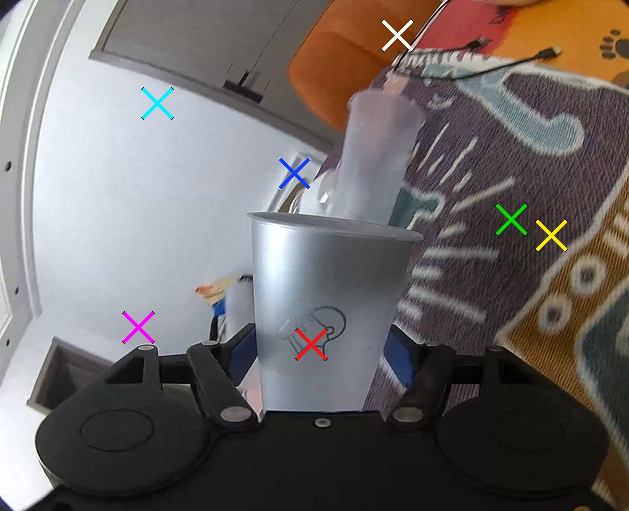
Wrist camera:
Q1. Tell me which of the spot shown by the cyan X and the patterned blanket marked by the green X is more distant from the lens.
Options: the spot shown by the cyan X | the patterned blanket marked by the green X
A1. the spot shown by the cyan X

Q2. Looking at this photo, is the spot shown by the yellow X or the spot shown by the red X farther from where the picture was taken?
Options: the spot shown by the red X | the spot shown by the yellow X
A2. the spot shown by the yellow X

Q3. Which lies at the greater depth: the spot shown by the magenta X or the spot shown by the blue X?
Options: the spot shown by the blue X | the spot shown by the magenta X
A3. the spot shown by the magenta X

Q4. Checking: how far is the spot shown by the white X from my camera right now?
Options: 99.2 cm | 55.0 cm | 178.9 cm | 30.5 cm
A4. 55.0 cm

